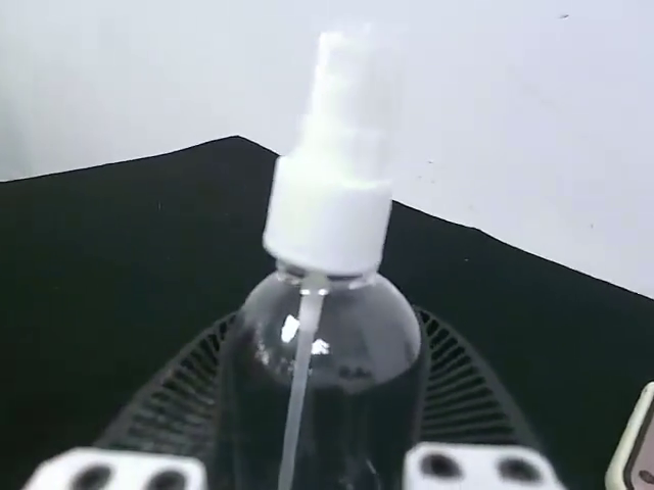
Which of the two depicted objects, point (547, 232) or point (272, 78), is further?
point (272, 78)

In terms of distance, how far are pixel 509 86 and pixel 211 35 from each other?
308 mm

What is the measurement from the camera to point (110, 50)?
60.0cm

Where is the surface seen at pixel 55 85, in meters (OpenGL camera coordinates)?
(-0.414, 0.241, -0.726)

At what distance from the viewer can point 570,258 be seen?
12.97 inches

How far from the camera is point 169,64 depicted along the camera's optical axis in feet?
1.768

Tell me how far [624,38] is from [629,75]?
0.072 feet

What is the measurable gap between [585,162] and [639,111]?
4.2 centimetres

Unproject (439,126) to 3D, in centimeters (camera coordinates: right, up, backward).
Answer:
(9.3, 8.9, -36.3)

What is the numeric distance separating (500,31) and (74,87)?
24.52 inches

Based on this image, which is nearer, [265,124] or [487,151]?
[487,151]

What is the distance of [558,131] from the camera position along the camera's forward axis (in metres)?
0.314

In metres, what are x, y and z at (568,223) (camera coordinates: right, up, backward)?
(0.172, 0.012, -0.324)

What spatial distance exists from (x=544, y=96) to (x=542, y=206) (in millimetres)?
76

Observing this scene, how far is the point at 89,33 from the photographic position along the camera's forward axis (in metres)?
0.615

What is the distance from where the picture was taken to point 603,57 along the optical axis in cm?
28.7

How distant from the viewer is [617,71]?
28.4 centimetres

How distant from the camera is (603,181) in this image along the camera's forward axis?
1.001ft

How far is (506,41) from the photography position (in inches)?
12.46

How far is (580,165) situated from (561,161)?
12 millimetres
